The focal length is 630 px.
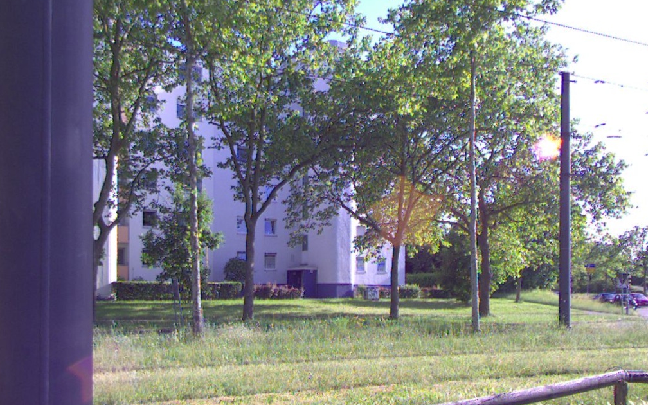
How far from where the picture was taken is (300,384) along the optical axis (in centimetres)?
849

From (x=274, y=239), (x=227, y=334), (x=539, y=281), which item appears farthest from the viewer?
(x=539, y=281)

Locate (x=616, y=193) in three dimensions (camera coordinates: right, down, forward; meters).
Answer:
(14.95, -0.32, 33.61)

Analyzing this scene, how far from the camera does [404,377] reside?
30.5 feet

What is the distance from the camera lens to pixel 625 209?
113 ft

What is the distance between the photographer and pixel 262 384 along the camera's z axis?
27.0 feet

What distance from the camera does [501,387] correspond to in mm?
8113

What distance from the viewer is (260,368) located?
8.99 m

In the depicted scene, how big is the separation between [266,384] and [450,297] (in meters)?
42.2

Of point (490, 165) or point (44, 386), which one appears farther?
point (490, 165)

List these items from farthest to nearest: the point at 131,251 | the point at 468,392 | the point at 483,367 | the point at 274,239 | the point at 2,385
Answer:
the point at 274,239, the point at 131,251, the point at 483,367, the point at 468,392, the point at 2,385

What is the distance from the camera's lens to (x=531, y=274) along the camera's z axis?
220 ft

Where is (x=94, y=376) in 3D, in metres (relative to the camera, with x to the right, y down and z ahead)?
(-3.20, 2.32, 8.45)

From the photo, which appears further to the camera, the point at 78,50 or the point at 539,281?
the point at 539,281

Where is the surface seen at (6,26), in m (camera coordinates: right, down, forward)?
(-0.90, -0.47, 1.80)

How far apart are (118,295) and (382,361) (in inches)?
1125

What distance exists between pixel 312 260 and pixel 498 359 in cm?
4196

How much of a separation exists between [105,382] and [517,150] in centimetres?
2651

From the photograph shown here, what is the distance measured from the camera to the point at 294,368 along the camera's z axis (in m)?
9.26

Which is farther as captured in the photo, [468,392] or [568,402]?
[468,392]

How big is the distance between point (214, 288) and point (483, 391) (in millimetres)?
37407

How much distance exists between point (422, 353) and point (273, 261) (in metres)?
41.1

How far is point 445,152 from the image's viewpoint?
31.3 meters
